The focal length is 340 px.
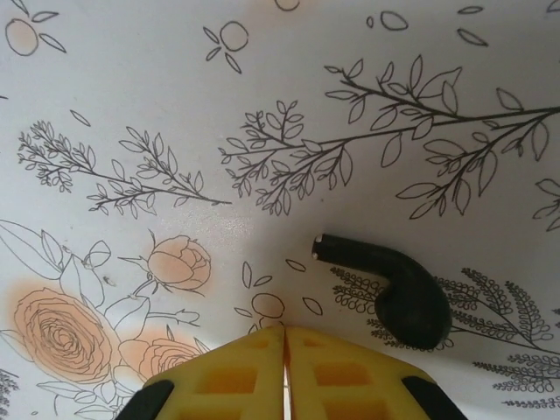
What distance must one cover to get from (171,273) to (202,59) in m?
0.055

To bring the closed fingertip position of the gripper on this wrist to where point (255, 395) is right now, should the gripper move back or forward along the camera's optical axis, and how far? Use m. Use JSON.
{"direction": "back", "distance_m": 0.034}

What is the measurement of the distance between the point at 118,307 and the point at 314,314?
5.9 centimetres

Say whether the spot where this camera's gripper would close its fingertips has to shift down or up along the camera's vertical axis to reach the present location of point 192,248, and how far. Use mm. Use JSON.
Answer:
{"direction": "up", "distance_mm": 26}

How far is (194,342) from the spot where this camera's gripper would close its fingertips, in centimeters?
2.8

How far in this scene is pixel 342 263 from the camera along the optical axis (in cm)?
7.8

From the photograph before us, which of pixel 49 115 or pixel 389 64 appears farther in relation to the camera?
pixel 49 115

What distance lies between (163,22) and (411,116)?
2.16 inches

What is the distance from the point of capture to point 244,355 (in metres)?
0.073

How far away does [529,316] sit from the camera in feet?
0.247

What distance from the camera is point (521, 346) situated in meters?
0.078

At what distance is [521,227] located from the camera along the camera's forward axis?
0.228ft

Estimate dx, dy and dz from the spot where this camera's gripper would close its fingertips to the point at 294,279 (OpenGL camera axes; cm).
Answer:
(0.2, 1.8, 0.8)

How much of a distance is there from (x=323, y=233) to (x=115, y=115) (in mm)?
57

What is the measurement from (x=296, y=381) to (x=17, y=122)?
9.3cm

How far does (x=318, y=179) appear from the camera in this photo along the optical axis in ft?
0.247

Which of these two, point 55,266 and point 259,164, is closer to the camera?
point 259,164

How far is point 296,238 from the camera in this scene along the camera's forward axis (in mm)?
81

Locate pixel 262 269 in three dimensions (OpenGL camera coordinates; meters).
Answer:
(-0.005, -0.015, -0.087)

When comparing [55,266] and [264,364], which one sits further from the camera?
[55,266]

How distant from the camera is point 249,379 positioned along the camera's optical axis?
0.234 feet

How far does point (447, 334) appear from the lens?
0.263 feet

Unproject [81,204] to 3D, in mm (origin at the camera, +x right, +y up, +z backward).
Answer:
(-54, 1, -92)

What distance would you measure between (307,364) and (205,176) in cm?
4.7

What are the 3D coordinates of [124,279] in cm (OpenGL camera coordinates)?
(-4.5, -2.0, -9.8)
